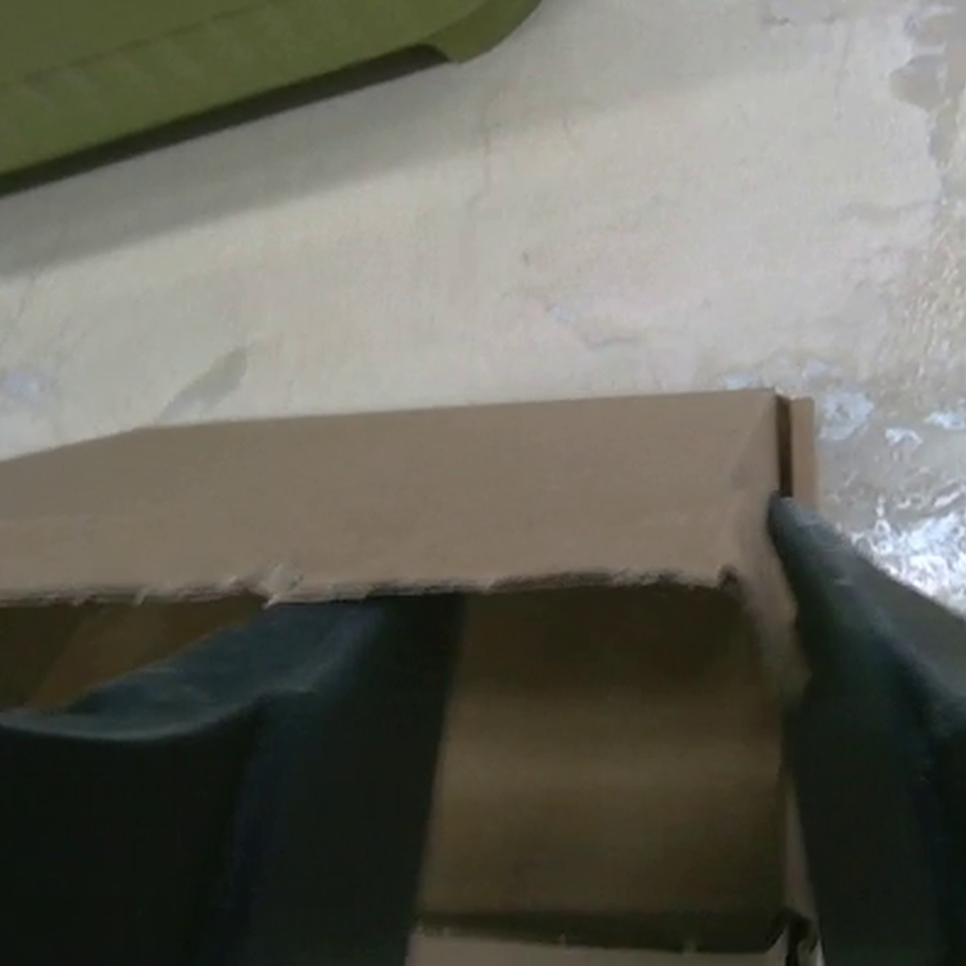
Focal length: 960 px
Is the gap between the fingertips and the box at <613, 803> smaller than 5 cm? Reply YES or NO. NO
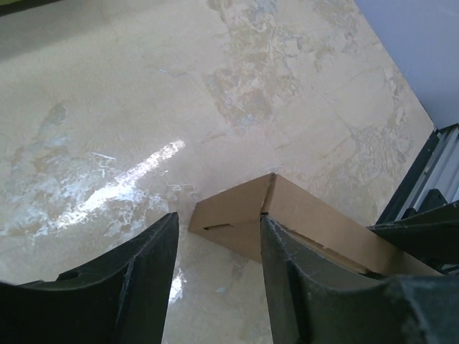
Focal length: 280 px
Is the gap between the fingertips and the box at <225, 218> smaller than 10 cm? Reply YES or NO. YES
